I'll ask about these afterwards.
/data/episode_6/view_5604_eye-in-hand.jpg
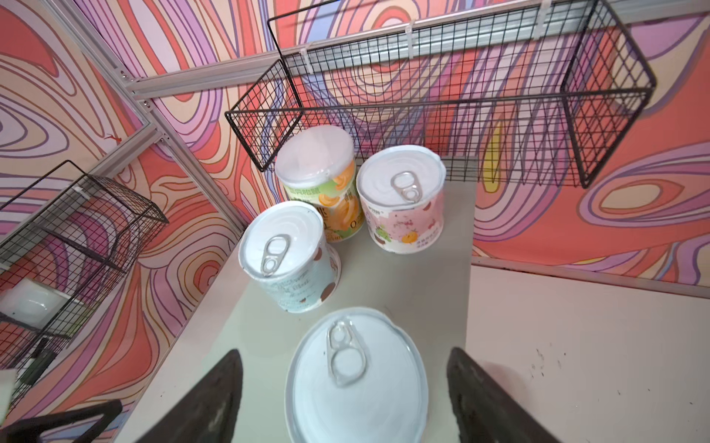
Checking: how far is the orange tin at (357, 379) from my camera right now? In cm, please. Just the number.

13

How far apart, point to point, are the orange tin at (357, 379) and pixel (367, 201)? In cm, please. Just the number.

12

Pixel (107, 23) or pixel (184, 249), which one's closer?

pixel (107, 23)

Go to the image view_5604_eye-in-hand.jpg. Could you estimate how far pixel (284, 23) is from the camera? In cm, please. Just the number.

39

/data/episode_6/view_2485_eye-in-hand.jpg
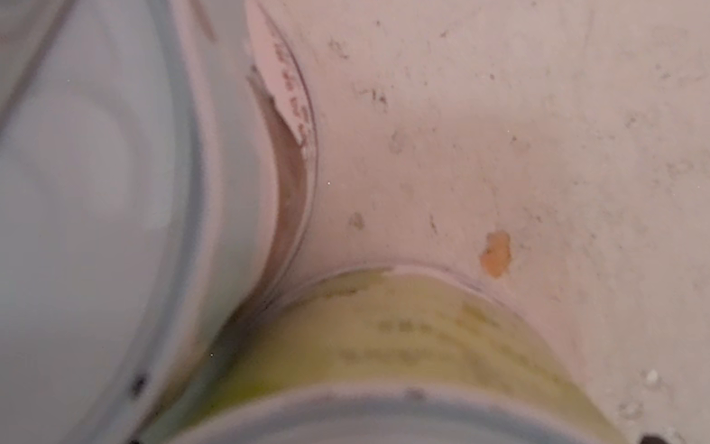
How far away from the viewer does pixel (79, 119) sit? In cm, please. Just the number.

6

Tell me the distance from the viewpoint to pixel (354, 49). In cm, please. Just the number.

11

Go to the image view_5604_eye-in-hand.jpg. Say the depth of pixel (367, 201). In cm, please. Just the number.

21

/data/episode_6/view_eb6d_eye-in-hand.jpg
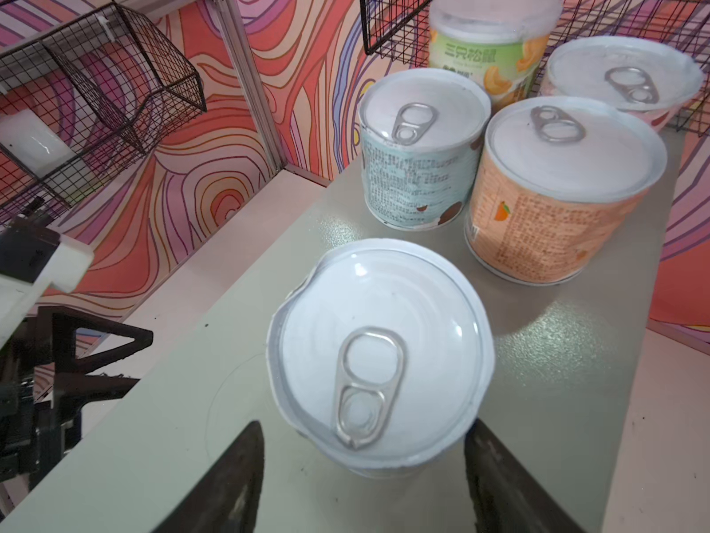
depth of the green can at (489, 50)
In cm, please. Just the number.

17

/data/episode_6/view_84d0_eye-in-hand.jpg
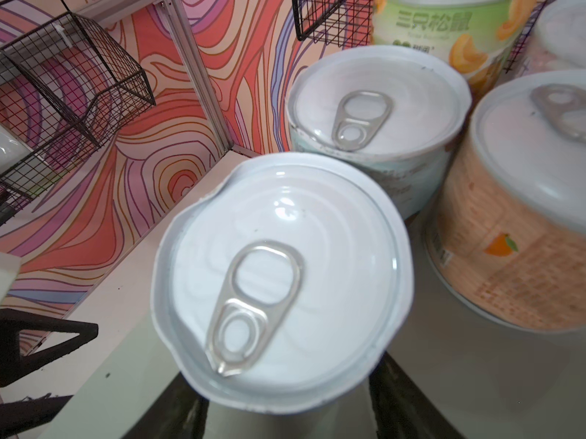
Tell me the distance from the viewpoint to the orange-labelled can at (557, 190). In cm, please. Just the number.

7

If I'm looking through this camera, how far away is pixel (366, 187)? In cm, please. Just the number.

8

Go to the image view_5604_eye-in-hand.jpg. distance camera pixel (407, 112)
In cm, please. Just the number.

42

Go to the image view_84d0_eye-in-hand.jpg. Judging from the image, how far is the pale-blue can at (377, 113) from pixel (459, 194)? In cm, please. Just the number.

4

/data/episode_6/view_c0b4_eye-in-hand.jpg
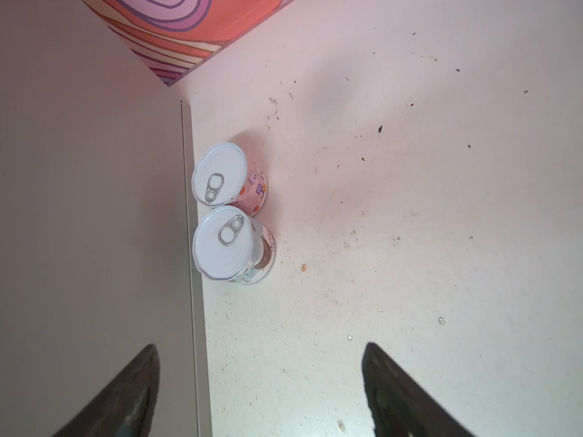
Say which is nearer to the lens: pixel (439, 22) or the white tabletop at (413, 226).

white tabletop at (413, 226)

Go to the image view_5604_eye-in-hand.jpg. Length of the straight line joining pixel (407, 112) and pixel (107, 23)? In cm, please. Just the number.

60

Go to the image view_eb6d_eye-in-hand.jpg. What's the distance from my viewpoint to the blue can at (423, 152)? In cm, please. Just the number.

15

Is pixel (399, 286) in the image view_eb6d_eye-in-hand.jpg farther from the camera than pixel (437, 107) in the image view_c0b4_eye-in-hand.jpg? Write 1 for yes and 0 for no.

0

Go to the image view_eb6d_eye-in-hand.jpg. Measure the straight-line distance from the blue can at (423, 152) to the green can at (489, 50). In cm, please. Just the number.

8

